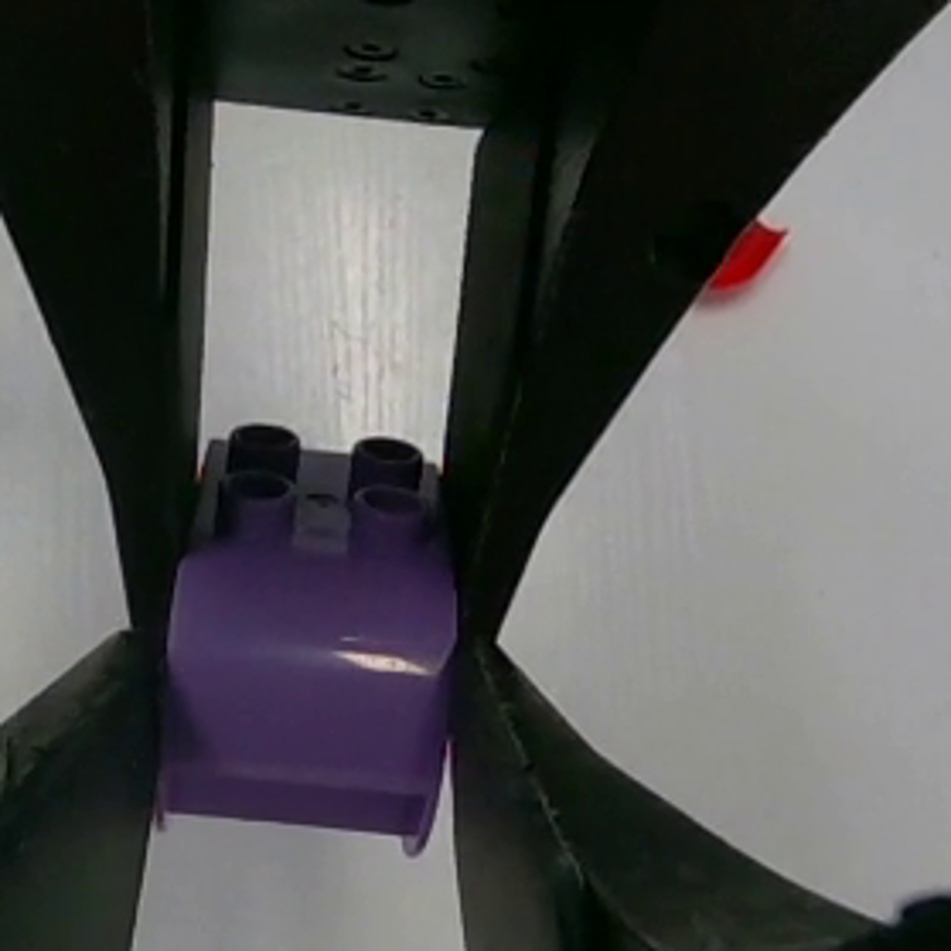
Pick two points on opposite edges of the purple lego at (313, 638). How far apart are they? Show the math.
Actual size ≈ 4.8 cm
Edges: (291, 822), (336, 449)
Size in pixels = √((336 − 291)² + (822 − 449)²) = 376 px
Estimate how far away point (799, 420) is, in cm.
44.4
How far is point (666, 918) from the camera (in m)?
0.07
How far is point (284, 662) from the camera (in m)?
0.15
